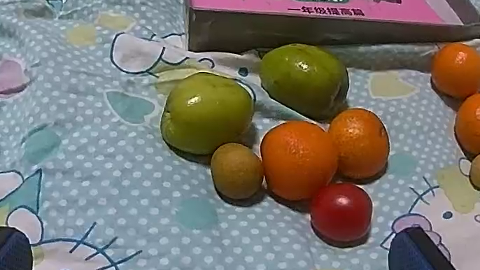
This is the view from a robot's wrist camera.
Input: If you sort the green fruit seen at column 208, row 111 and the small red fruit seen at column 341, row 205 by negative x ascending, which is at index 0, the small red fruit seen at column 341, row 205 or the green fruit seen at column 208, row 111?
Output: The small red fruit.
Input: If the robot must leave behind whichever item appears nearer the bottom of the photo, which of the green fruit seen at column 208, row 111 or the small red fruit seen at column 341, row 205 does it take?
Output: The green fruit.
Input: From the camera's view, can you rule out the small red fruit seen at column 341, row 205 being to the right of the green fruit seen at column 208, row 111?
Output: No.
